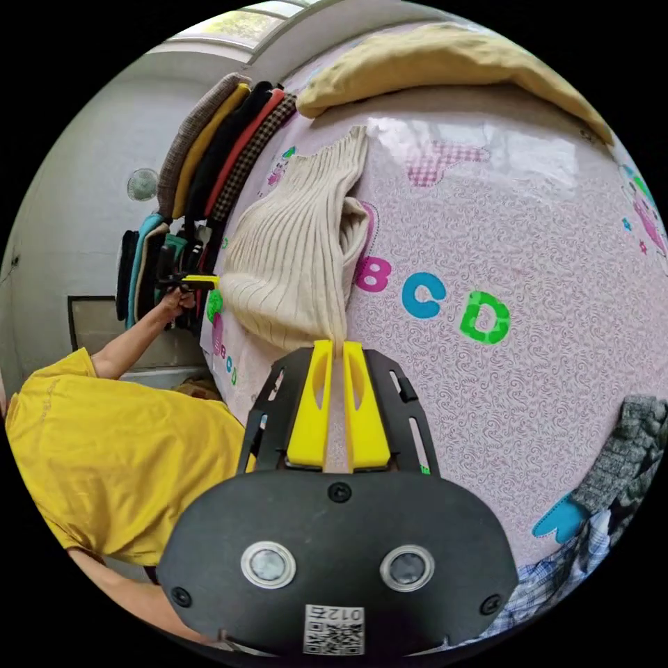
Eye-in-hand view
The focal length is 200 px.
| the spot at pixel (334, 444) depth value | 0.23 metres |
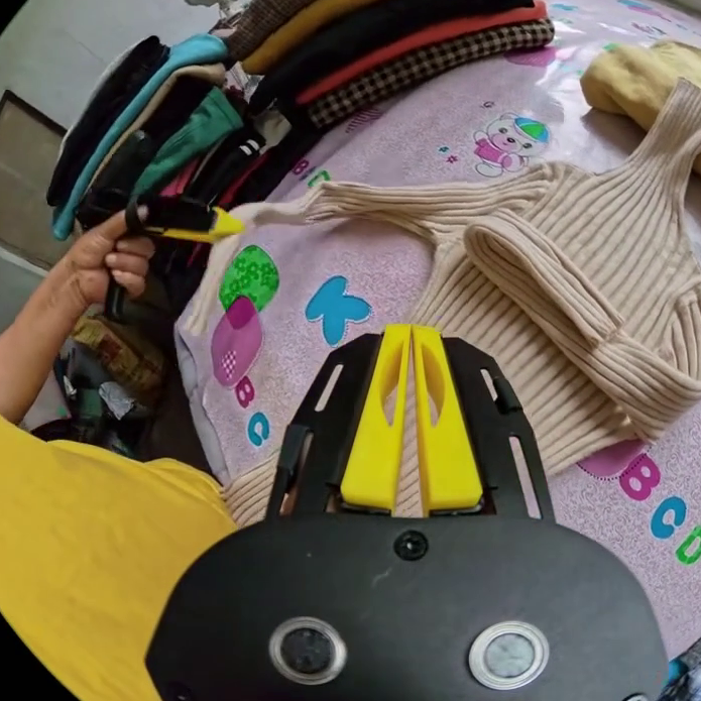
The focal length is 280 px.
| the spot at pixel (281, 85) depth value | 0.37 metres |
